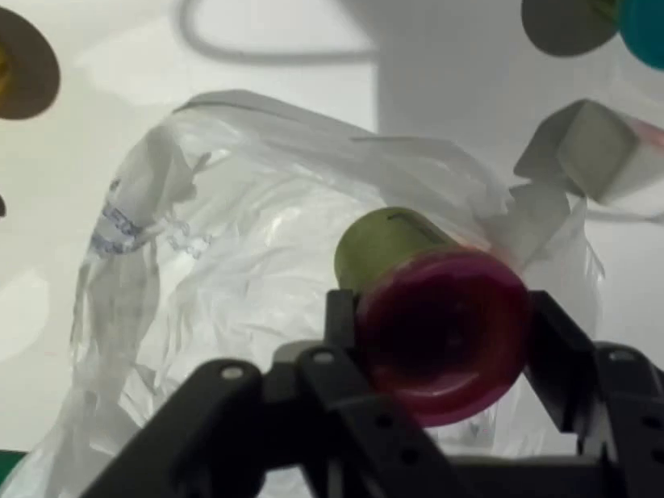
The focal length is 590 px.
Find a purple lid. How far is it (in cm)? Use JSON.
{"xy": [440, 339], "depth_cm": 16.3}
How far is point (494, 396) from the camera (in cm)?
16.2
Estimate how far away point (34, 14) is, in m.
0.26
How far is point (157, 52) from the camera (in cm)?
27.1
